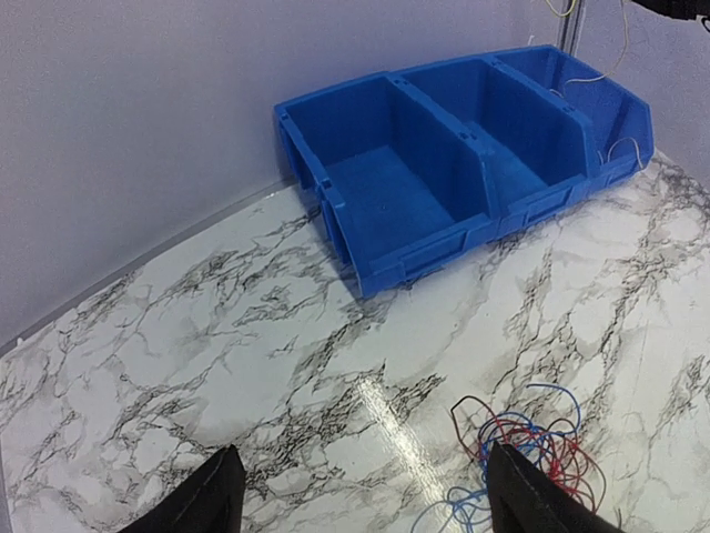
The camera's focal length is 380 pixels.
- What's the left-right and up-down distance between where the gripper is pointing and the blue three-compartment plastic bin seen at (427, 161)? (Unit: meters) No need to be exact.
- Just 0.07 metres to the right and 0.03 metres up.
